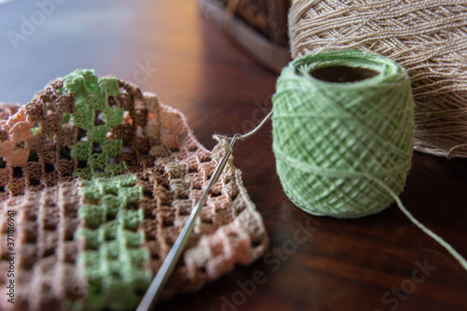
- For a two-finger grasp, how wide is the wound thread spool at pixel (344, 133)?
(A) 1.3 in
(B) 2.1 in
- B
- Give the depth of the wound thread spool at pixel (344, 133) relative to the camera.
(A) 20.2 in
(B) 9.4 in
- B
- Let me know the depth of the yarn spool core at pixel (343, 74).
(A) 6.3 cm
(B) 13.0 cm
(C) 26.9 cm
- C
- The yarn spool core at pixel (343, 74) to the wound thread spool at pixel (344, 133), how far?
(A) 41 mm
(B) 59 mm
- A
